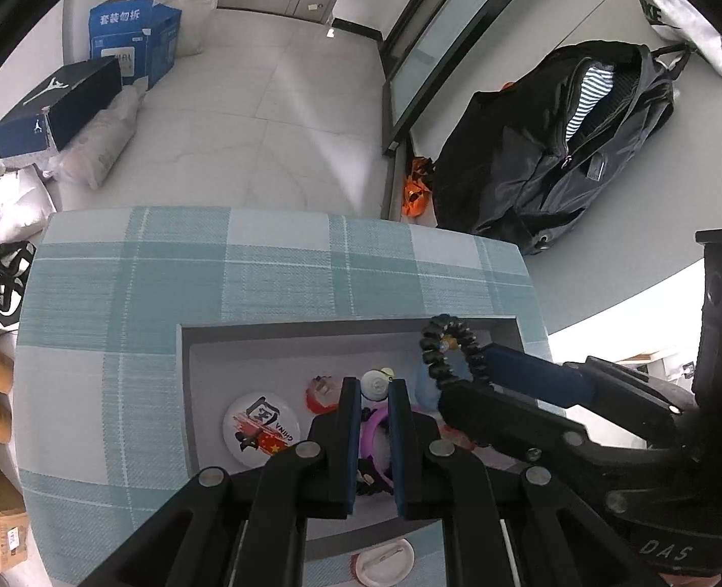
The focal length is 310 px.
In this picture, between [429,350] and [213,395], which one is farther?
[213,395]

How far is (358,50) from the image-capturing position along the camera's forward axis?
143.1 centimetres

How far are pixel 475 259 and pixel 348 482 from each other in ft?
0.81

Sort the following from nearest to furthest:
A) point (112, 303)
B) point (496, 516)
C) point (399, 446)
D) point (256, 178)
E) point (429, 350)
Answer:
point (496, 516)
point (399, 446)
point (429, 350)
point (112, 303)
point (256, 178)

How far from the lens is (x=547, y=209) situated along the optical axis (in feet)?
1.24

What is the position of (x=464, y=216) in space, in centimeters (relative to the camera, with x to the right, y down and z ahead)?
(15.7, -11.9, 45.1)

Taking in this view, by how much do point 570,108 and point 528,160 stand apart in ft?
0.40

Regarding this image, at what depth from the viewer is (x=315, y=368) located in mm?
176

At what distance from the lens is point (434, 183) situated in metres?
0.56

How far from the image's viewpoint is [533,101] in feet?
0.90

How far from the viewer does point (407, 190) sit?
2.630 ft

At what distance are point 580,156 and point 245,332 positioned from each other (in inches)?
16.53

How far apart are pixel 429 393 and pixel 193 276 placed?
6.10 inches

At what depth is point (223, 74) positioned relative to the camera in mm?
914

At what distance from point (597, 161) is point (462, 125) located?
262 millimetres

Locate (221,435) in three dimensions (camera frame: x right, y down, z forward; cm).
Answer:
(-7.3, 7.3, 13.9)

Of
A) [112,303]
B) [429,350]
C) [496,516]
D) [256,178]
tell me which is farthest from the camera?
[256,178]

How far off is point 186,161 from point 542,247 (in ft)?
2.77

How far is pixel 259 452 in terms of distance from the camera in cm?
14.0

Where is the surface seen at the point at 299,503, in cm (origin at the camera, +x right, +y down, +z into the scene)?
(-1.5, 4.9, 6.1)

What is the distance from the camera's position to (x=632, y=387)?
3.95 inches

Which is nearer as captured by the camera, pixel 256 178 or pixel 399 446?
pixel 399 446

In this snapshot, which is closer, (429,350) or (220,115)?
(429,350)
